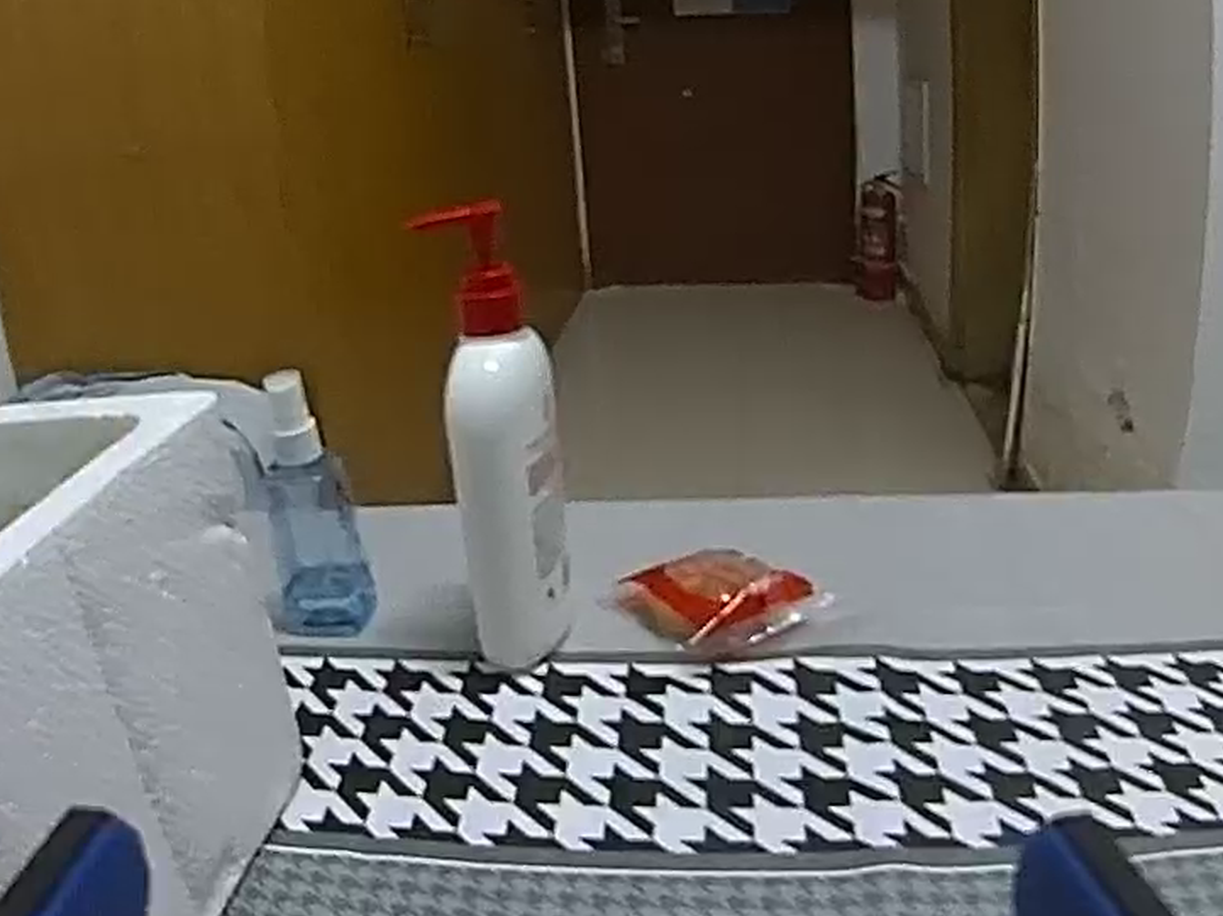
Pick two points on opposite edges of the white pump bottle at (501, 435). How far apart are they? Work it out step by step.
Physical size ≈ 4.7 cm
Edge pixels: (447, 444), (557, 426)
Apparent size = √((557 − 447)² + (444 − 426)²) = 111 px
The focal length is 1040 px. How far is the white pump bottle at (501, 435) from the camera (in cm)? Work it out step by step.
Distance from the camera = focal length × physical size / apparent size = 1040 × 4.7 / 111 = 44.0 cm
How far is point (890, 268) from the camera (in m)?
3.58
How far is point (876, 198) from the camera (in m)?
3.54
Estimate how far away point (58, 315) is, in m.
1.56
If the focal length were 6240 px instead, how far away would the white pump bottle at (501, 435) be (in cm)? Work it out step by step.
Distance from the camera = focal length × physical size / apparent size = 6240 × 4.7 / 111 = 264.2 cm
